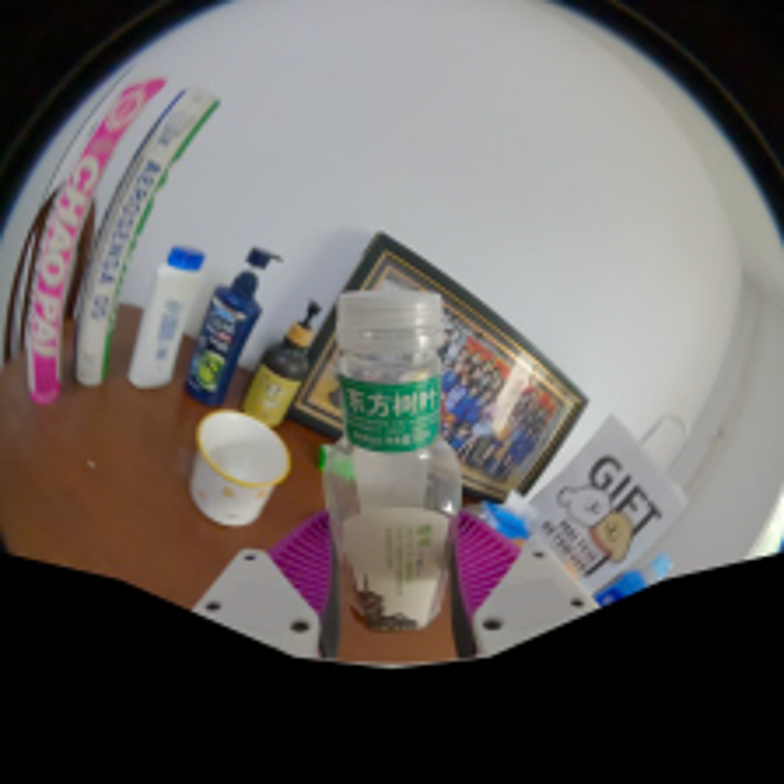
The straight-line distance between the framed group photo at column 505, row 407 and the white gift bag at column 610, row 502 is 31.7 cm.
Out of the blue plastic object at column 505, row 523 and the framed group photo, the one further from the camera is the framed group photo.
